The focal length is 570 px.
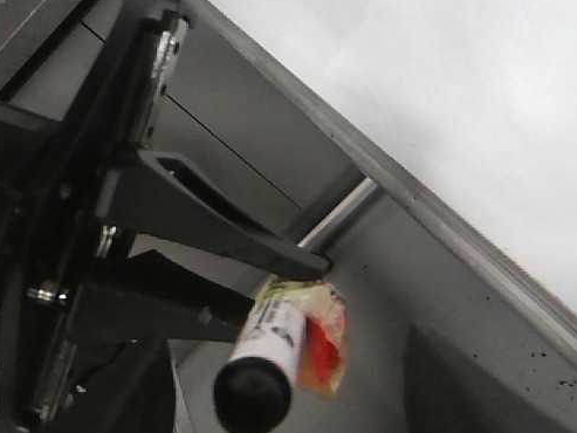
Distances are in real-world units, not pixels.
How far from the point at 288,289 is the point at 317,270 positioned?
0.038 ft

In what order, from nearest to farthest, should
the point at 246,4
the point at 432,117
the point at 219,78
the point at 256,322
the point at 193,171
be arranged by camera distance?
the point at 256,322
the point at 193,171
the point at 432,117
the point at 246,4
the point at 219,78

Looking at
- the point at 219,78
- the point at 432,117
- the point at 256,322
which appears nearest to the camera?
the point at 256,322

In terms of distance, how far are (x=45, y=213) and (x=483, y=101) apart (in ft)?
0.582

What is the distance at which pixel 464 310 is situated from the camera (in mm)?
1167

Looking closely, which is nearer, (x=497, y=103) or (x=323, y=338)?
(x=323, y=338)

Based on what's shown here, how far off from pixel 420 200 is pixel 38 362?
195mm

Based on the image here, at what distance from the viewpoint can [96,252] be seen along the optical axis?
0.602ft

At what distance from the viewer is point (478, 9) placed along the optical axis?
0.232 m

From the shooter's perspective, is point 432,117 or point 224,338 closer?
point 224,338

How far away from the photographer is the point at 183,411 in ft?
1.758

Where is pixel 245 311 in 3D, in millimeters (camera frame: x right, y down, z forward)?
(-14, 31, 188)

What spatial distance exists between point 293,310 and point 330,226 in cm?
126.0

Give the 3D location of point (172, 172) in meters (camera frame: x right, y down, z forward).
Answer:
(-0.038, -0.015, 0.190)

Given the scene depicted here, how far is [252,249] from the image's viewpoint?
6.73 inches

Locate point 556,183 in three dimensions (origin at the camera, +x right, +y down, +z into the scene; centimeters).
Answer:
(10.2, -1.3, 21.9)

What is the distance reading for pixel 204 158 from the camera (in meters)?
1.179

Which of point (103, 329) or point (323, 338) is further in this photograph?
point (103, 329)

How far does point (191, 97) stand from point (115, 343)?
0.935 meters

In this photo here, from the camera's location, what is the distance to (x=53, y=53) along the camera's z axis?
0.902m

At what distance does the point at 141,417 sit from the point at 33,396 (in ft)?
0.412

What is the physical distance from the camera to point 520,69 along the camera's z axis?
0.221m

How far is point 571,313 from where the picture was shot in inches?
9.01
